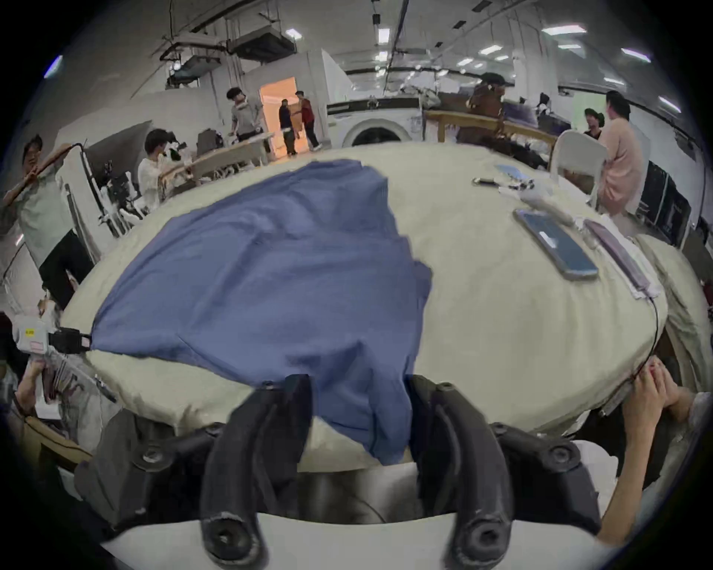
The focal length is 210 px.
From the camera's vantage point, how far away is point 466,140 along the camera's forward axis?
1617 millimetres

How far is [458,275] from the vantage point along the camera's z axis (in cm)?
17.7

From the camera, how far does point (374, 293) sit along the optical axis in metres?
0.17

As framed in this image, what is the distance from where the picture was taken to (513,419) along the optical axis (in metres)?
0.09

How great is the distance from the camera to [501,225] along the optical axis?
231 mm

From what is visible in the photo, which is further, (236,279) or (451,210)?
(451,210)

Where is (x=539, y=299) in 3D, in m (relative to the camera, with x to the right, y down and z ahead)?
(0.165, 0.013, 0.144)

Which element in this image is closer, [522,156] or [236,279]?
[236,279]

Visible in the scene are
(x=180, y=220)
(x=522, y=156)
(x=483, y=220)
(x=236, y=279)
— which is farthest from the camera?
(x=522, y=156)

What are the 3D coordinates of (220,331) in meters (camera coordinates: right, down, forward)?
(-0.116, 0.039, 0.154)

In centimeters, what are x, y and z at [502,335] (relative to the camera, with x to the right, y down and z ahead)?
(10.9, 3.7, 13.0)

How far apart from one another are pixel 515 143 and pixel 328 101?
6.098ft

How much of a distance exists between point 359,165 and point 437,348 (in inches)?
15.32

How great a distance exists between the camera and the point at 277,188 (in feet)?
1.30

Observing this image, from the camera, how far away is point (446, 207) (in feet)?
0.90

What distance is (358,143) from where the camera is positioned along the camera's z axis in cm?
115.8

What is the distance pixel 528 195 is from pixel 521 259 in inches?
8.75

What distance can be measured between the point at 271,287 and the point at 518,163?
86.1 centimetres

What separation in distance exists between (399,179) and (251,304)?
353mm

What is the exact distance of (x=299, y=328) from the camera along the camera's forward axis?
14.7 cm

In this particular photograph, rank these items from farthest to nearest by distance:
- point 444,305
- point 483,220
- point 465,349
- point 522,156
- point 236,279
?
1. point 522,156
2. point 483,220
3. point 236,279
4. point 444,305
5. point 465,349

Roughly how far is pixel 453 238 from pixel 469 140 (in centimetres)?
221.2
